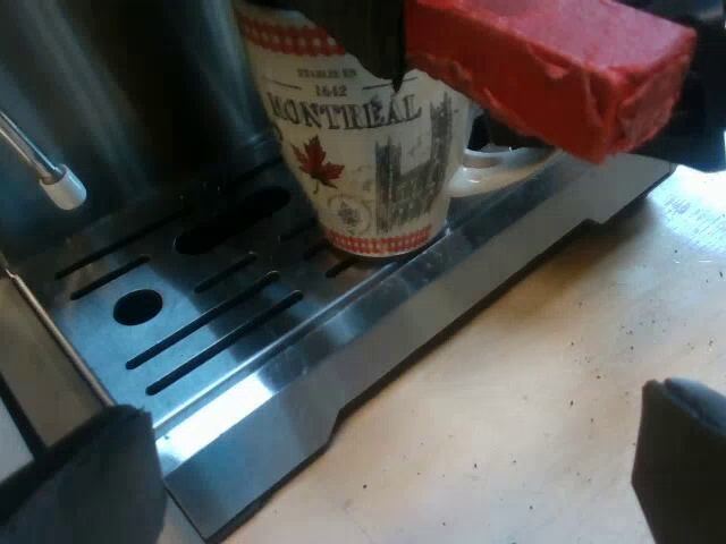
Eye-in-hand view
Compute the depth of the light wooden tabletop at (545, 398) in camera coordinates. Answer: It's 11.3 inches away.
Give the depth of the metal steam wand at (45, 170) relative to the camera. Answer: Roughly 10.4 inches.
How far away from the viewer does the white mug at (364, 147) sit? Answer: That's 8.6 inches.
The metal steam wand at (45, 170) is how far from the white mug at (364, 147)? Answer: About 5.1 inches apart.
